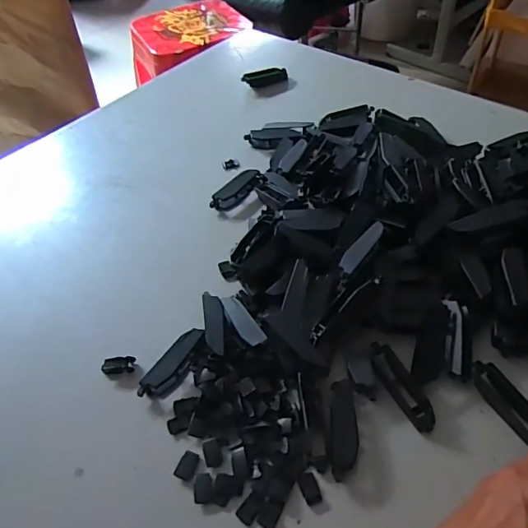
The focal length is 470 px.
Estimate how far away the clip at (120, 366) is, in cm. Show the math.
Edges: (100, 367), (135, 363)
True size: about 3.0 cm
Size in the image = sqrt((135 - 100)^2 + (367 - 363)^2) = 35 px
Distance = focal length * true size / size in the image = 470 * 3.0 / 35 = 40.3 cm
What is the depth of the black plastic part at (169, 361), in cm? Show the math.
Edges: (202, 329), (141, 397)
True size: about 7.6 cm
Size in the image = sqrt((202 - 141)^2 + (397 - 329)^2) = 91 px
Distance = focal length * true size / size in the image = 470 * 7.6 / 91 = 39.3 cm
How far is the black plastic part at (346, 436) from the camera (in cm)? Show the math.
Edges: (340, 380), (340, 481)
True size: about 7.7 cm
Size in the image = 481 - 380 = 101 px
Distance = focal length * true size / size in the image = 470 * 7.7 / 101 = 35.8 cm
